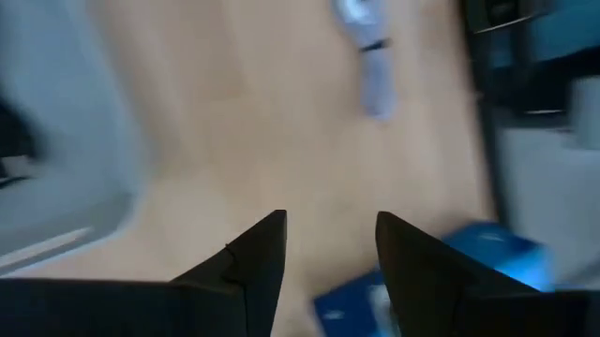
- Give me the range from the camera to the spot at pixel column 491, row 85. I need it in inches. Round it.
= 11
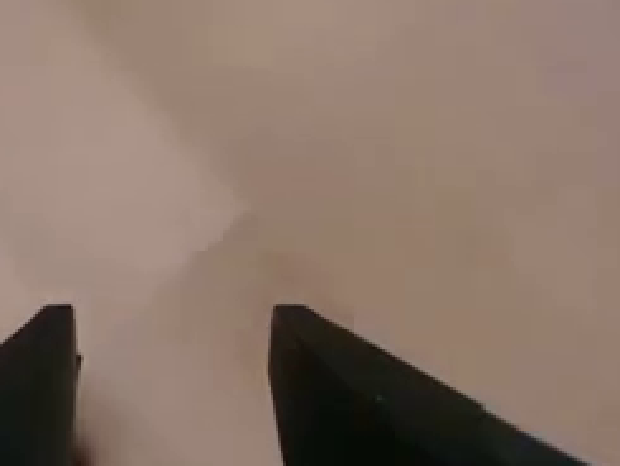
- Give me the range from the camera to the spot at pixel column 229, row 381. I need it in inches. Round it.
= 11
